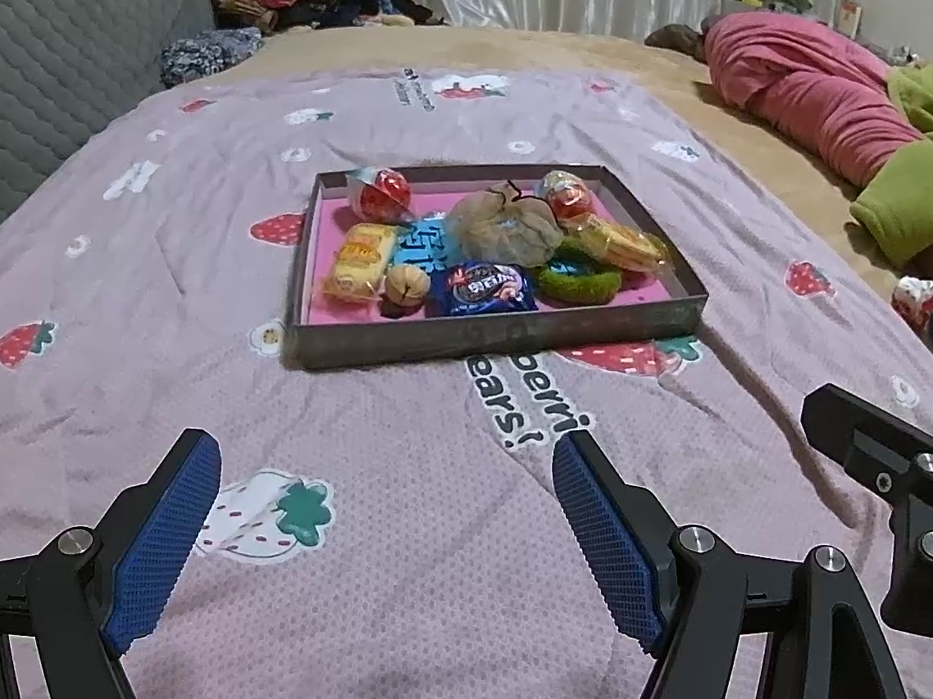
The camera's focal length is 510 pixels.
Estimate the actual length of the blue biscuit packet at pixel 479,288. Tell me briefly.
Probably 72 mm.

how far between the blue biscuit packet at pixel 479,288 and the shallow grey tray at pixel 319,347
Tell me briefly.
Just about 117 mm.

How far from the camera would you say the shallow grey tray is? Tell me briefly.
Somewhere near 328 mm.

